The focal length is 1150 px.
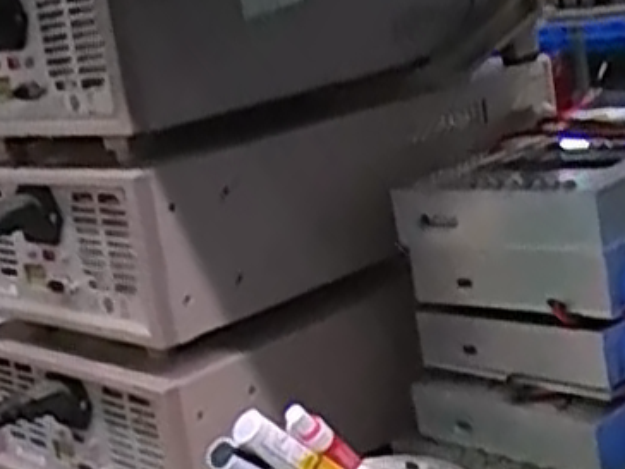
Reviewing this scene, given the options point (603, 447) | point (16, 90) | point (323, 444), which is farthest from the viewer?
point (16, 90)

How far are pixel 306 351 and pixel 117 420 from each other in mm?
111

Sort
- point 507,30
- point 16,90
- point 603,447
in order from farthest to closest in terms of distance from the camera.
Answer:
point 507,30
point 16,90
point 603,447

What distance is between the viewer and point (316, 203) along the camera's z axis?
2.034ft

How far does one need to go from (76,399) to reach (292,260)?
142mm

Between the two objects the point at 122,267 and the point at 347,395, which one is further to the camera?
the point at 347,395

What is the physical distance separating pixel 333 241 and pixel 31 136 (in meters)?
0.17

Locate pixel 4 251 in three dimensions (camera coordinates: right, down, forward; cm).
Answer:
(-18.6, 1.0, 69.4)

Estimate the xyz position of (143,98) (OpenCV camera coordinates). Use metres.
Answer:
(-0.080, -0.064, 0.539)

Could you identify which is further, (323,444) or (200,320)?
(200,320)

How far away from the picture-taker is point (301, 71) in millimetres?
634

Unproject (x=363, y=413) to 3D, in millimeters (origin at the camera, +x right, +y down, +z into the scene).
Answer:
(30, 106, 693)

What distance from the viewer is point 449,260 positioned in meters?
0.64

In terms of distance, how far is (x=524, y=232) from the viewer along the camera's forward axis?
0.66 metres

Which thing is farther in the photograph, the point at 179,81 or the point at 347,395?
the point at 347,395

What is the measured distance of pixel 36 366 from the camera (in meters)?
0.67

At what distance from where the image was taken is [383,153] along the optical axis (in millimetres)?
650

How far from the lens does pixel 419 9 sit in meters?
0.69

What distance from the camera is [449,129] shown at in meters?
0.71

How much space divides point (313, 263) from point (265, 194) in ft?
0.18

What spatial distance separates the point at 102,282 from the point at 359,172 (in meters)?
0.15

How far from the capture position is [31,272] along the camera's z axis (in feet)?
2.17

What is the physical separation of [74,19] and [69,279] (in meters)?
0.14
